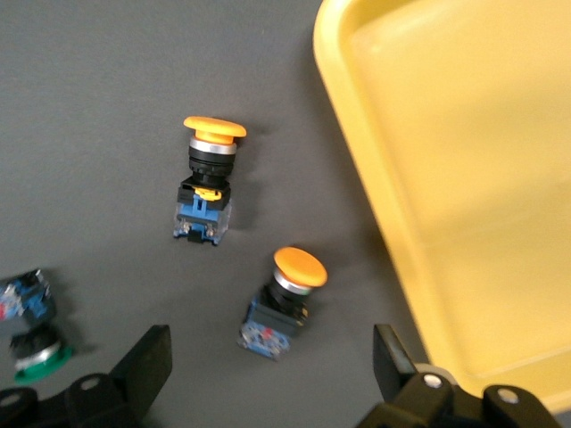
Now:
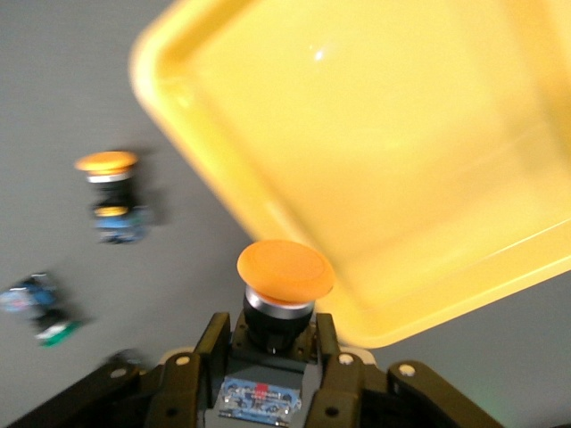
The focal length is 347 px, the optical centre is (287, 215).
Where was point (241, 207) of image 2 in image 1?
[385, 219]
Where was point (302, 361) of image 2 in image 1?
moved
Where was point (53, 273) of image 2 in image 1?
[57, 272]
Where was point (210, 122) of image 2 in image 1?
[363, 107]
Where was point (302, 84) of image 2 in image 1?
[484, 87]
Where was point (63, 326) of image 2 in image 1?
[51, 353]
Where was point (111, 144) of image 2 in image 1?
[216, 111]
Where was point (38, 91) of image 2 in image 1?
[142, 22]
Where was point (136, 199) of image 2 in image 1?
[228, 188]
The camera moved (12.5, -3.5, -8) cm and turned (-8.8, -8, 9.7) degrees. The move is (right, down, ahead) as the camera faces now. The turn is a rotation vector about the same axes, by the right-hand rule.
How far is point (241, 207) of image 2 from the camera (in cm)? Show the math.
Match in image 1: (385, 219)
Lens distortion: small
Without the rotation = (385, 219) rotated by (8.8, 8, -9.7) degrees = (436, 142)
Disparity in x = 436 - 241 = 195 px
Pixels from centre = 436 - 287 = 149 px
Depth = (focal length * move right - pixels from centre * move ahead) / disparity = (347 * 12.5 - 149 * (-8)) / 195 = (4337.5 - (-1192)) / 195 = 5529.5 / 195 = 28.4 cm
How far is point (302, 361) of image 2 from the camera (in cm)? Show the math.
Match in image 1: it moved, so can't triangulate
Depth by eye ~ 13.5 cm
